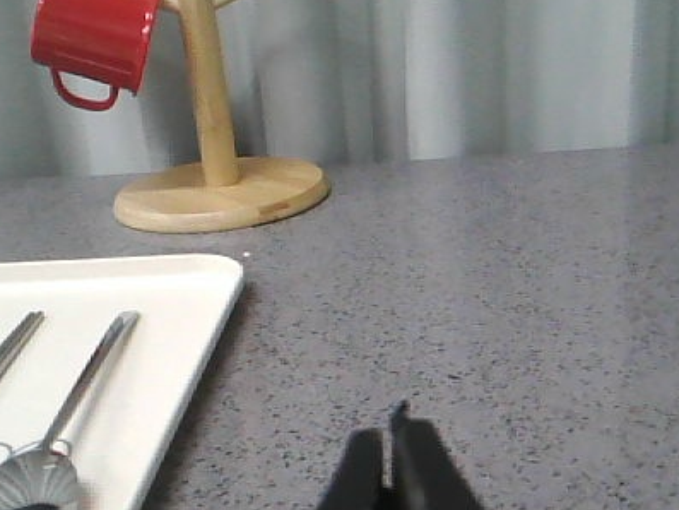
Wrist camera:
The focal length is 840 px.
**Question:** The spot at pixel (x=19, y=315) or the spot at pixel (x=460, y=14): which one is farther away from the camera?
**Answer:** The spot at pixel (x=460, y=14).

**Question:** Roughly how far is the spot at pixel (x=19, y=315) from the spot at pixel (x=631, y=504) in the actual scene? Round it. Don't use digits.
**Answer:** Thirty-one centimetres.

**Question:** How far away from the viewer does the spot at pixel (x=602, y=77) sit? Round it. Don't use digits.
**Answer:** Sixty-four centimetres.

